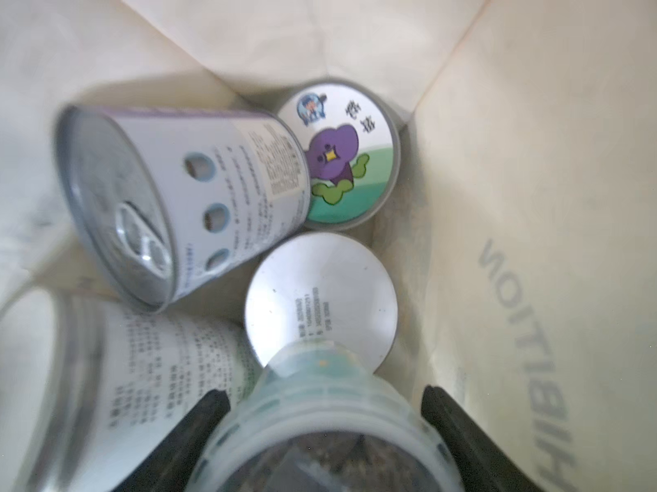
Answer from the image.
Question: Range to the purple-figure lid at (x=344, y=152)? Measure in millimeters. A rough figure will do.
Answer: 158 mm

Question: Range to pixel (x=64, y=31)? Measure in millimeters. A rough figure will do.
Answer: 76 mm

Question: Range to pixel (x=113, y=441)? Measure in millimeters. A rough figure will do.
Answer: 96 mm

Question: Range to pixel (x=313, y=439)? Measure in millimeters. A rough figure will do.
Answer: 63 mm

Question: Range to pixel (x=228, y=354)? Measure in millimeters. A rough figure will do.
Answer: 146 mm

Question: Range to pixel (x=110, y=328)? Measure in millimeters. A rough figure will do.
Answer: 104 mm

